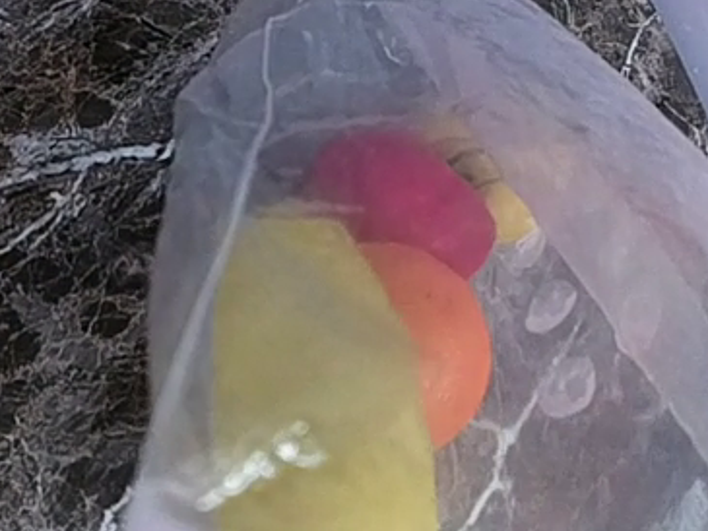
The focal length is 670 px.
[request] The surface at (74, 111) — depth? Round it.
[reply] 10 in
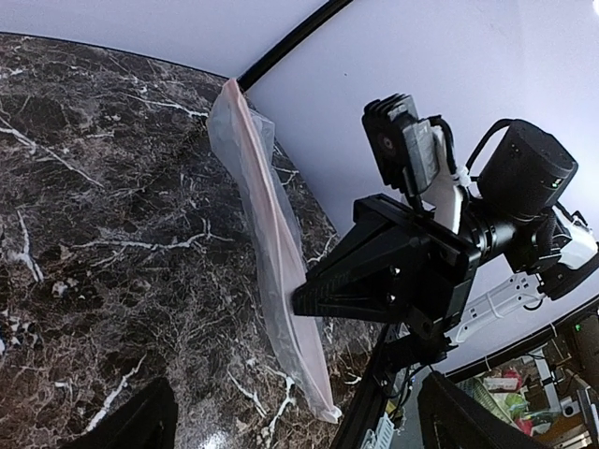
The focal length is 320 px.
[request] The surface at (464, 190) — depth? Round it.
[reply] 7 in
